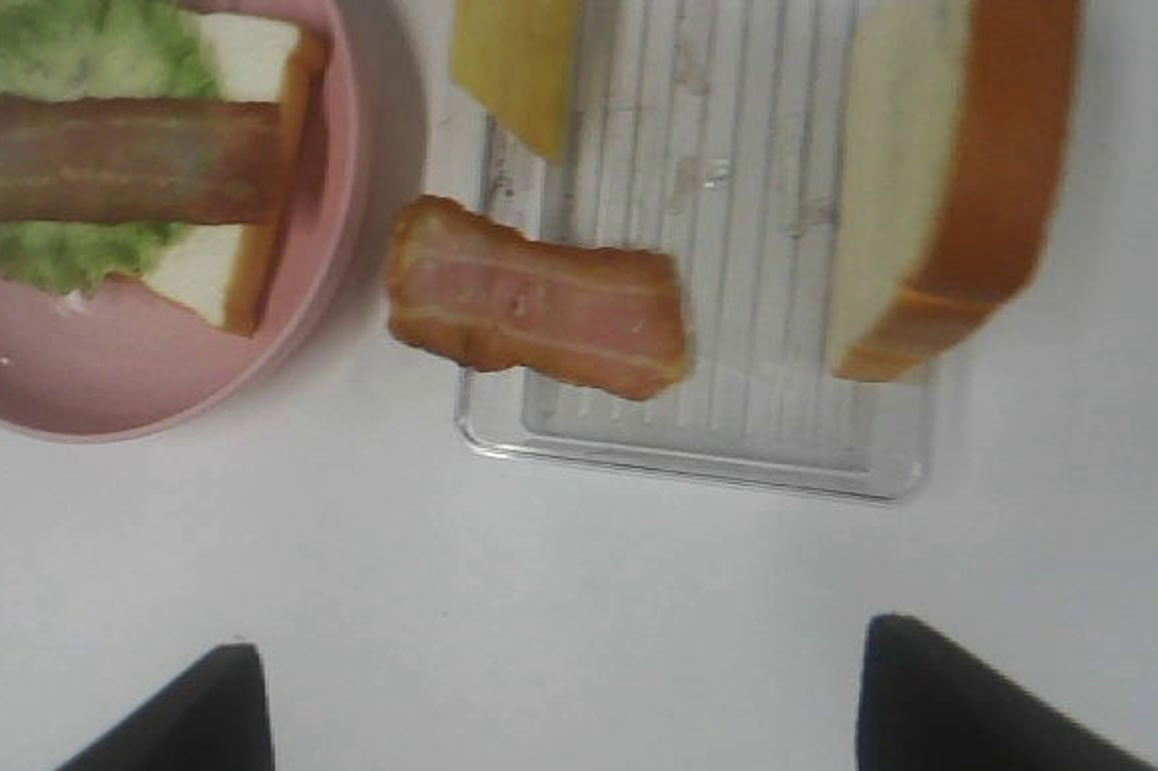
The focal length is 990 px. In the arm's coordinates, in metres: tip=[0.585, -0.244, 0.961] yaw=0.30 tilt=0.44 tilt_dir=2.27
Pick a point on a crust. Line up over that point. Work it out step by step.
Crust: pixel (1021, 60)
Where the gripper would land: (645, 562)
Error right in the image ≈ 0.073 m
Error up in the image ≈ 0.102 m
Image right, in the arm's axes = (cos(yaw), sin(yaw)) = (cos(0.30), sin(0.30)) = (0.955, 0.296)
Image up, in the arm's axes = (-sin(yaw), cos(yaw)) = (-0.296, 0.955)
Move = error right · image right + error up · image up = 0.073 · (0.955, 0.296) + 0.102 · (-0.296, 0.955) = (0.040, 0.119) m
Goal = tip + move = (0.585, -0.244) + (0.040, 0.119) = (0.625, -0.125) m
Distance to move = √(0.040² + 0.119²) = 0.126 m
Lined up before moving (within 0.02 m)? 0.126 ≥ 0.02, so no
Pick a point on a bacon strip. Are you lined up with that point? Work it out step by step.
Bacon strip: pixel (495, 299)
Where the gripper would land: (645, 562)
Error right in the image ≈ -0.042 m
Error up in the image ≈ 0.079 m
Image right, in the arm's axes = (cos(yaw), sin(yaw)) = (cos(0.30), sin(0.30)) = (0.955, 0.296)
Image up, in the arm's axes = (-sin(yaw), cos(yaw)) = (-0.296, 0.955)
Move = error right · image right + error up · image up = -0.042 · (0.955, 0.296) + 0.079 · (-0.296, 0.955) = (-0.063, 0.063) m
Goal = tip + move = (0.585, -0.244) + (-0.063, 0.063) = (0.522, -0.181) m
Distance to move = √((-0.063)² + 0.063²) = 0.089 m
Lined up (within 0.02 m)? 0.089 ≥ 0.02, so no
